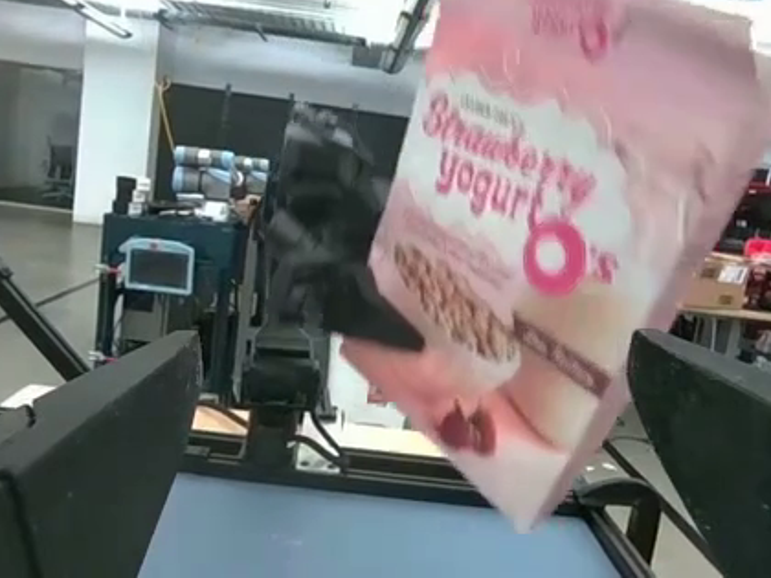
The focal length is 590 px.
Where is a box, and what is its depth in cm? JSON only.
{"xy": [716, 287], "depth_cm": 296.3}
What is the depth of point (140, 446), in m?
0.08
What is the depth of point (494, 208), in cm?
34.0
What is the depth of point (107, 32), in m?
5.02
